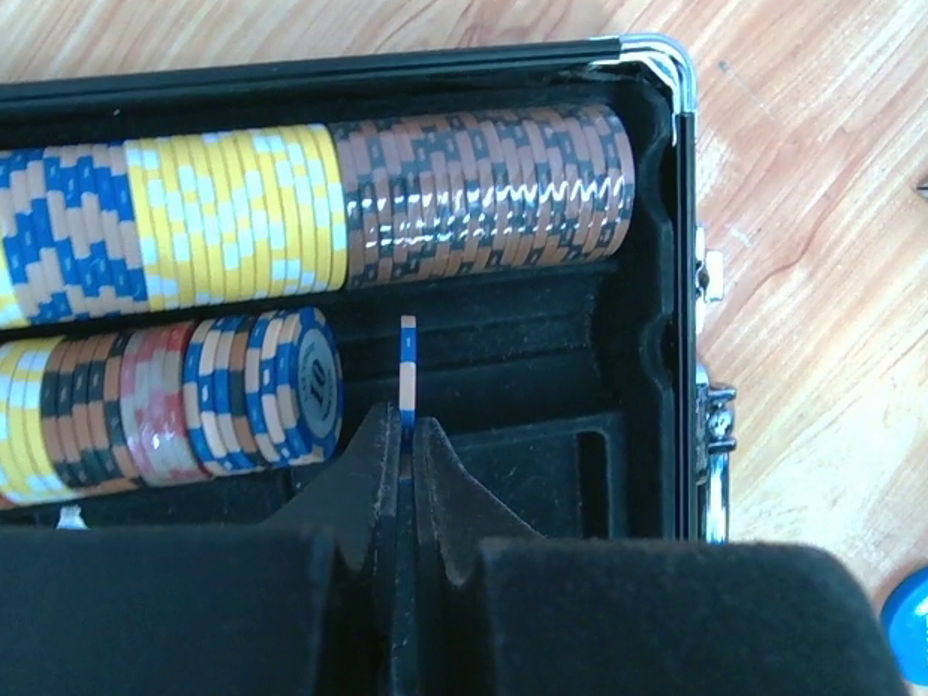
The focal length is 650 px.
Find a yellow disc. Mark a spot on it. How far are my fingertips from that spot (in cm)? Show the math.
Where the fingertips would meet: pixel (408, 423), depth: about 14.9 cm
Yellow disc: pixel (322, 135), depth: about 14.5 cm
Ahead = object depth - fingertip depth = 14.5 - 14.9 = -0.4 cm
Right of the fingertips: about -1.9 cm
Down from the fingertips: about -6.5 cm
Total distance = sqrt(ahead^2 + right^2 + down^2) = sqrt((-0.4)^2 + (-1.9)^2 + (-6.5)^2) = 6.8 cm
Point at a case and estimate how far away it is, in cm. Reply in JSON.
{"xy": [578, 404], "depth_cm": 18.7}
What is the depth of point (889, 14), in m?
0.200
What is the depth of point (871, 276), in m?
0.218
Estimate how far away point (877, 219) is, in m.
0.214
